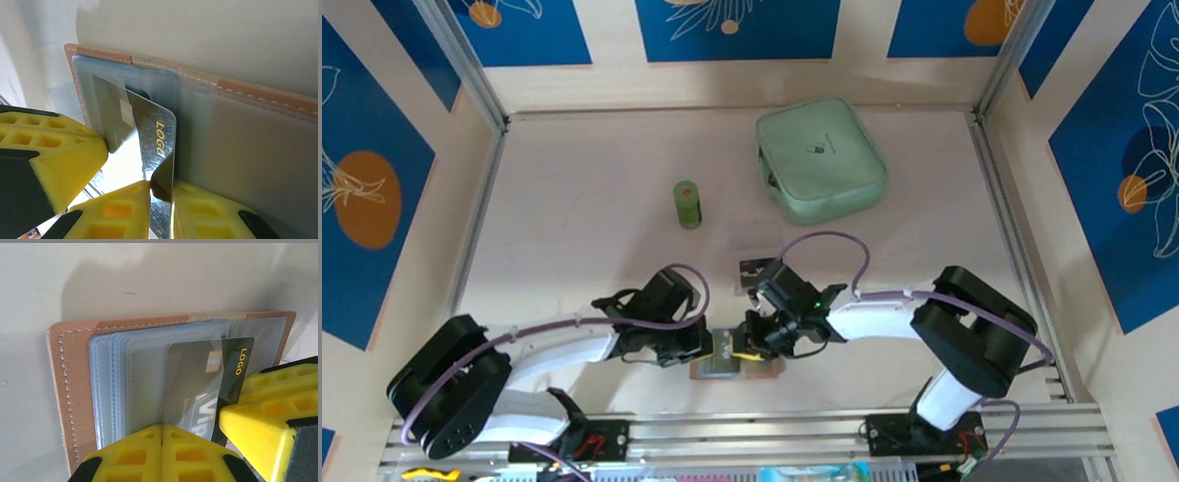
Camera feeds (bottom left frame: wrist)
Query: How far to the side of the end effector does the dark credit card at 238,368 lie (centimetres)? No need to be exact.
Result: Right 4 centimetres.
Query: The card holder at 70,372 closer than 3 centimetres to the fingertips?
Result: No.
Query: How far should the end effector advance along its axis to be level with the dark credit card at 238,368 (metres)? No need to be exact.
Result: 0.03 metres.
